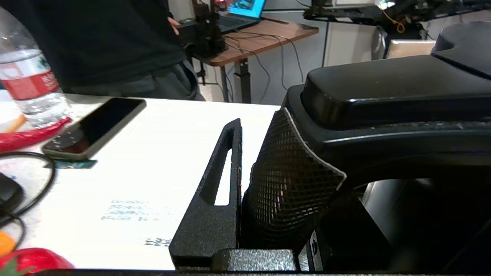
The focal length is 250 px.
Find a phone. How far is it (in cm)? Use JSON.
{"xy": [75, 145], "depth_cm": 35.0}
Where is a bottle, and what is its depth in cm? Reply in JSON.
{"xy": [28, 79], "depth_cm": 35.2}
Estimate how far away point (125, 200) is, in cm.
28.0
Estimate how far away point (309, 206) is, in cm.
6.0
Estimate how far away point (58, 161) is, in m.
0.342
